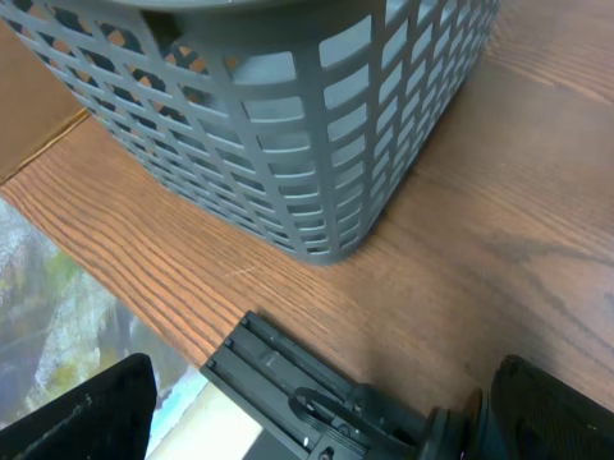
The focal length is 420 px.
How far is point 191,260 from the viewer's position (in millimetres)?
397

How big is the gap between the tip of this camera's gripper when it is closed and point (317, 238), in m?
0.202

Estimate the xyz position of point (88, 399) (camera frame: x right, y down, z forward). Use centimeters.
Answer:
(-3.8, 3.0, 7.3)

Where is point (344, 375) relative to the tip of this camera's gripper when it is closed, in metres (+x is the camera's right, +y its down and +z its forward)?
(0.027, 0.079, 0.226)

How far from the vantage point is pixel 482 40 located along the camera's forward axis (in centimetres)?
38.6

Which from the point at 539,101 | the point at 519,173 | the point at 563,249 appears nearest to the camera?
the point at 563,249

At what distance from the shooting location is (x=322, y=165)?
21.0 centimetres

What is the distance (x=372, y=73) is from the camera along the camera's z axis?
18.2cm

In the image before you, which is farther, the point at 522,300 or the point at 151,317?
the point at 151,317

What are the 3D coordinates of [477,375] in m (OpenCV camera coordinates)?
(0.128, 0.109, 0.306)

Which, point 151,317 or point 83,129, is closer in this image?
point 151,317

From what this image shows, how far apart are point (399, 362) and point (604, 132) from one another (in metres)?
0.311

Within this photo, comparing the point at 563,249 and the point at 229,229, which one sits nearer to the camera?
the point at 563,249

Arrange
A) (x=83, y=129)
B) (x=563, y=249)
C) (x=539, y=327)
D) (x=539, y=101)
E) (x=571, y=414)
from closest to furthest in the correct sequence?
(x=571, y=414)
(x=539, y=327)
(x=563, y=249)
(x=539, y=101)
(x=83, y=129)

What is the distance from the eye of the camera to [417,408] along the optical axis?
0.301 m

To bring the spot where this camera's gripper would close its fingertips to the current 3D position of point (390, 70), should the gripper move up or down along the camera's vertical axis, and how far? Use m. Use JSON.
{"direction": "up", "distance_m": 0.109}

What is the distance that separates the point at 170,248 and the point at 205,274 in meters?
0.050

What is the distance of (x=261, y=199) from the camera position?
0.279 metres

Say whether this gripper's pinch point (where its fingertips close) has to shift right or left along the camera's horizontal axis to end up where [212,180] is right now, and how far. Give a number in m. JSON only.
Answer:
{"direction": "left", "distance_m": 0.067}

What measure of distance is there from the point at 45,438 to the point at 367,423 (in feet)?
0.824

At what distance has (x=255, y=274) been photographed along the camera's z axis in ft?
1.243

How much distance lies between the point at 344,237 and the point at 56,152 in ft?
1.309

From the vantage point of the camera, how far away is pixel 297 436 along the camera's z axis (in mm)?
290

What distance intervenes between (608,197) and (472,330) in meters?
0.183

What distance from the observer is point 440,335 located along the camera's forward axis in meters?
0.325

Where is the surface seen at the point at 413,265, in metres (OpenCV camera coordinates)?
(0.093, 0.031, 0.359)

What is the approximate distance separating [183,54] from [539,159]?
35.4cm
